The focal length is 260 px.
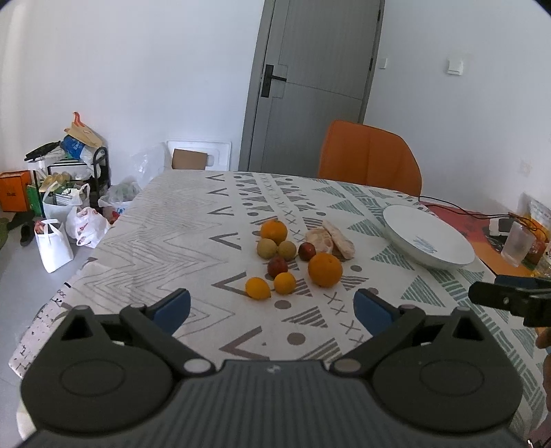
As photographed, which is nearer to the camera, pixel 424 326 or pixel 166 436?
pixel 166 436

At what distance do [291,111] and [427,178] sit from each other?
1.017 metres

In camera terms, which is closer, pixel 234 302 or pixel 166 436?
pixel 166 436

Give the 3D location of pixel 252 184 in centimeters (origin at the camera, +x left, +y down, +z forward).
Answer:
(4.4, -10.1, 55.5)

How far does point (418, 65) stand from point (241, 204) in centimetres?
145.5

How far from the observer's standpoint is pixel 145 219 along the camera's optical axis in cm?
36.8

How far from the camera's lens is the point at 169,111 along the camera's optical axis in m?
1.506

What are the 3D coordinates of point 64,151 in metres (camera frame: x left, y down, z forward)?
(1.459, -0.552, 1.281)

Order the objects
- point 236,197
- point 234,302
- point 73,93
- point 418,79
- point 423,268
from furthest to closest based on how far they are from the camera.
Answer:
point 73,93 → point 418,79 → point 236,197 → point 423,268 → point 234,302

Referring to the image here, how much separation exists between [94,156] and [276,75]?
1.343 meters

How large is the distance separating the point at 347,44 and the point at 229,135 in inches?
43.93

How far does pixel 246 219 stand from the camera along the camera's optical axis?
0.409m

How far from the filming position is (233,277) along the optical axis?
296mm

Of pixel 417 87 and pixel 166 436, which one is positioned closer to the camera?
pixel 166 436

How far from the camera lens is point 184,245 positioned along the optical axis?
0.330m

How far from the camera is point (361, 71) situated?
61.49 inches

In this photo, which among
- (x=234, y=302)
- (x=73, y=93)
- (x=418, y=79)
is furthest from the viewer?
(x=73, y=93)

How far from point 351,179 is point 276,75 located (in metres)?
1.081

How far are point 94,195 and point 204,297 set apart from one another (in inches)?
65.11

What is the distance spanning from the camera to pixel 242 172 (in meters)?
0.609

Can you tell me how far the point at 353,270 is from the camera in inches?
13.57

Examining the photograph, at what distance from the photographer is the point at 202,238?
34.9 centimetres

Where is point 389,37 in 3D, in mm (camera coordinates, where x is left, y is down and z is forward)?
(-831, -1374, 1299)
